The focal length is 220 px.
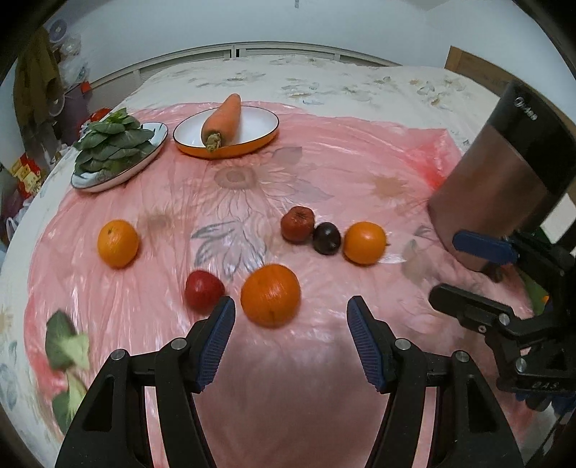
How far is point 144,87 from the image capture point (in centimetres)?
58.9

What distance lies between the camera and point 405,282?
0.601 feet

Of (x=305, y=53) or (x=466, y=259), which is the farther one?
(x=305, y=53)

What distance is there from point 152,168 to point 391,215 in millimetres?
315

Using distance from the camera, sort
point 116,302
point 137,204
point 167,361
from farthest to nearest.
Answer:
point 137,204, point 116,302, point 167,361

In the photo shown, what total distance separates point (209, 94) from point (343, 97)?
0.35 meters

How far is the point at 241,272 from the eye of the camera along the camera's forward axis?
177 millimetres

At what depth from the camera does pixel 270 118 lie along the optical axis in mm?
328

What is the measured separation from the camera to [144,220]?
197 millimetres

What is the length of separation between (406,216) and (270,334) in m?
0.20

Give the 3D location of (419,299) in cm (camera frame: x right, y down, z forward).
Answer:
(12.0, 5.2, 17.3)

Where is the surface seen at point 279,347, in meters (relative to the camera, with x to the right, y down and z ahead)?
(-0.006, 0.074, 0.144)

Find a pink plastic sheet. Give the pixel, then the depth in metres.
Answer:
(324,162), 0.278 metres

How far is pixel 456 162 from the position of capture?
274 millimetres

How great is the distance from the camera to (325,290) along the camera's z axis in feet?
0.57

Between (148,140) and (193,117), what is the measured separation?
98 mm

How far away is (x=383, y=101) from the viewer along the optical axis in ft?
1.77

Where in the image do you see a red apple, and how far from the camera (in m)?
(203, 289), 0.147 m

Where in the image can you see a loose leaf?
(66,345)

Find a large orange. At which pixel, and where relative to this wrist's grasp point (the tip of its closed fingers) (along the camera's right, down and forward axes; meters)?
[270, 295], offset (-0.012, -0.001, 0.011)

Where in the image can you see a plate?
[158,135]

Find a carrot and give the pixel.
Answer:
(221, 122)
